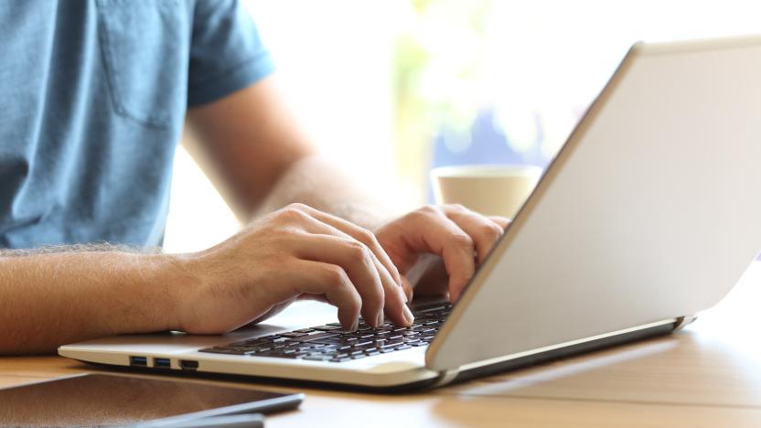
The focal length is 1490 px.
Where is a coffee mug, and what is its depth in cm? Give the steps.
Location: (486, 187)
Edges: (434, 187), (535, 186)
Apparent size = √((535 − 434)² + (187 − 186)²) = 101 px
Real size ≈ 9.0 cm
Distance = focal length × real size ÷ apparent size = 1490 × 9.0 ÷ 101 = 132.8 cm
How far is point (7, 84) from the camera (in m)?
1.360
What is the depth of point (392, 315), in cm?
97.1
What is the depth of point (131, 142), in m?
1.517
